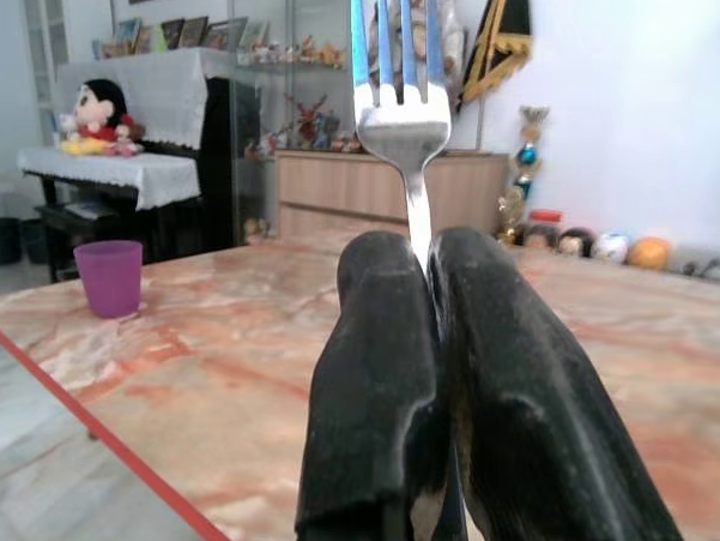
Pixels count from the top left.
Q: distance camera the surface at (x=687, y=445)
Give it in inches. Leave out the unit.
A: 17.0
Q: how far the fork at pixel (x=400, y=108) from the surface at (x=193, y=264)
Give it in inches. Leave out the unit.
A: 29.8
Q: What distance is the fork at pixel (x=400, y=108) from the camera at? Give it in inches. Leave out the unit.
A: 4.6
